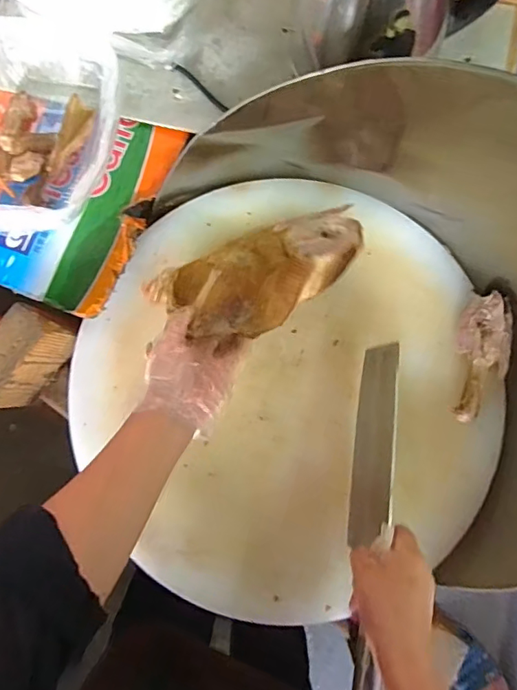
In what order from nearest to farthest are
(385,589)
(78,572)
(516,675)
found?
(78,572)
(385,589)
(516,675)

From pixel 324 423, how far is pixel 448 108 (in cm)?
36.8

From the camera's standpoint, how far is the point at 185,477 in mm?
584

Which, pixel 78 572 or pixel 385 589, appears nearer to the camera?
pixel 78 572

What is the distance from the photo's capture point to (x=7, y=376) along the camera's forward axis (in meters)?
0.536

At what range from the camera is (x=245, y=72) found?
1.891 feet

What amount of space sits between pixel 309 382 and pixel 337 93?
32.7 centimetres

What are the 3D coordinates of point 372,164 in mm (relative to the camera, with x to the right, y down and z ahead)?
(136, -216, 592)

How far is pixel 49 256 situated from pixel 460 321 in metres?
0.465

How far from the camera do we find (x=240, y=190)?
616 mm

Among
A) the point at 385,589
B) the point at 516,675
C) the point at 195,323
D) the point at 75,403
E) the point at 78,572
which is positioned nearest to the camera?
the point at 78,572

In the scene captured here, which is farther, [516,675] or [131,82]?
[516,675]

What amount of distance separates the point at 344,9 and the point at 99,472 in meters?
0.446

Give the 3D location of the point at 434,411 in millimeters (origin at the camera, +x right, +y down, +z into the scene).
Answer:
(194, 70, 582)

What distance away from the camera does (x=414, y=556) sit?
470 mm

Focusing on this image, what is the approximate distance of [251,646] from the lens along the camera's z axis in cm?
106.4

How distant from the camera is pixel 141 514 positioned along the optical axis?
447 millimetres

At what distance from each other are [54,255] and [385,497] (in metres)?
0.427

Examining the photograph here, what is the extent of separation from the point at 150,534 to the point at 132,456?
6.32 inches

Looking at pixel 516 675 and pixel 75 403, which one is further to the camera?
pixel 516 675

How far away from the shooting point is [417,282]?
1.921ft

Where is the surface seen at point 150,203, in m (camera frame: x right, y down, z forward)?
(-0.124, -0.163, 0.580)

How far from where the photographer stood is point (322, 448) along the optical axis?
593 mm
